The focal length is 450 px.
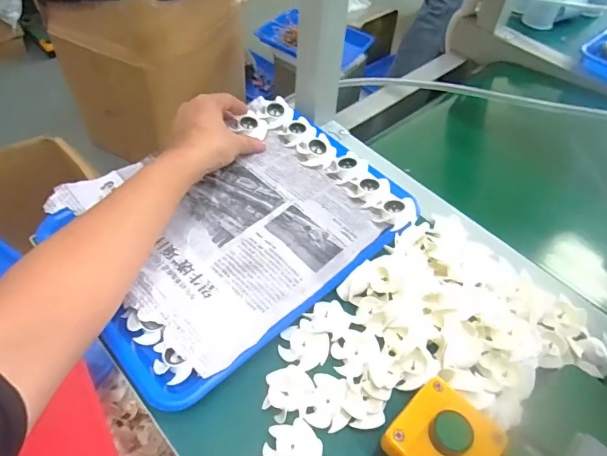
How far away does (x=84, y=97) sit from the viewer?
4.538ft

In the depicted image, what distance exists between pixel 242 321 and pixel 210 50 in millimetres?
1190

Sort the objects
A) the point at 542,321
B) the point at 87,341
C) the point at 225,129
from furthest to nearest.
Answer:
the point at 225,129 → the point at 542,321 → the point at 87,341

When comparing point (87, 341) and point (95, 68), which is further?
point (95, 68)

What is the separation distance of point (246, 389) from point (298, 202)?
0.204 m

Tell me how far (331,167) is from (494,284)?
0.712 feet

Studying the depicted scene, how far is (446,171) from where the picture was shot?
3.421 feet

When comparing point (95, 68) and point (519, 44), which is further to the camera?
point (95, 68)

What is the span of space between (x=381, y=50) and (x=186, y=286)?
193.5cm

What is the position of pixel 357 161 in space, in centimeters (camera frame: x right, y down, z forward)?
(6.3, -7.7, 51.5)

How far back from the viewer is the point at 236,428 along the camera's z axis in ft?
1.183

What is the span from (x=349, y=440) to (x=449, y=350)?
111 mm

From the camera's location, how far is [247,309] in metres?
0.409

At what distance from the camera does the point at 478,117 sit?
0.933 metres

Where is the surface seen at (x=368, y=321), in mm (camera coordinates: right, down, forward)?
(61, 88, 421)

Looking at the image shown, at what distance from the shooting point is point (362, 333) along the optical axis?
1.359 ft

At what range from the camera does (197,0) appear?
1271 millimetres

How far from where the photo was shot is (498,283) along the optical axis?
1.450ft

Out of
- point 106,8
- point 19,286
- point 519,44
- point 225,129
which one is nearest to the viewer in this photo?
point 19,286

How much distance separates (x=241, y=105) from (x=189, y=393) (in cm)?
32.9

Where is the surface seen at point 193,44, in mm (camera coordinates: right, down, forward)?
(-328, -546, 1337)

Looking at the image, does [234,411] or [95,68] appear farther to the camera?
[95,68]

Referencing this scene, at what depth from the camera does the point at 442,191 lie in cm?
107.2
